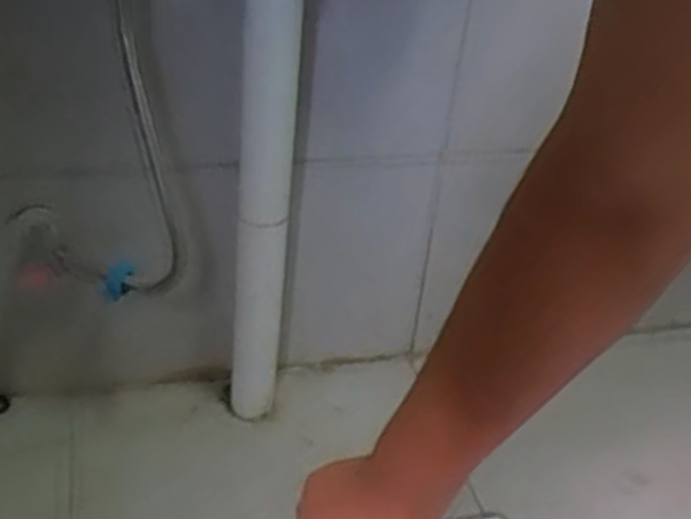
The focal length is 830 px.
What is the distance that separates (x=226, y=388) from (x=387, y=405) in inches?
7.57

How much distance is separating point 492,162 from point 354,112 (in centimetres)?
18.7

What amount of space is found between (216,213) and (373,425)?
0.31 m

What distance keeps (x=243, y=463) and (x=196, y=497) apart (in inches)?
2.48

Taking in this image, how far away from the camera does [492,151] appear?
0.91m

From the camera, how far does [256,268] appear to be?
2.699ft

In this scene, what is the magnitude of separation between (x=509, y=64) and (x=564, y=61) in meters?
0.06

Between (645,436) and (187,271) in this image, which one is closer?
(187,271)

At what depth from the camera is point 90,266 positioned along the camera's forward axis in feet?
2.66

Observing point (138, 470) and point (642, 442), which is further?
point (642, 442)

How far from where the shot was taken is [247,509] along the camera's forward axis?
835 millimetres

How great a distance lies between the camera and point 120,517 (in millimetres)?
807

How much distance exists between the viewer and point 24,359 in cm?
89.9

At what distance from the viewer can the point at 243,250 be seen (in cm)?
80.0

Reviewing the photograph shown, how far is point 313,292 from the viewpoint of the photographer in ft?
3.15

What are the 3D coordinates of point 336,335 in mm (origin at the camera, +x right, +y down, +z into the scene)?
(-11, 91, 1003)

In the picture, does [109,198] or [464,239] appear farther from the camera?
[464,239]

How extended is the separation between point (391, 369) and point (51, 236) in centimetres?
43.8

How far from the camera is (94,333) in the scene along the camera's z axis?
0.91 m

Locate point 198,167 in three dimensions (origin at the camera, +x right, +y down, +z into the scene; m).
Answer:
(-0.146, -0.091, 0.822)

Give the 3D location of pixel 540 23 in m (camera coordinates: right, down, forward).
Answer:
(0.195, -0.237, 0.839)
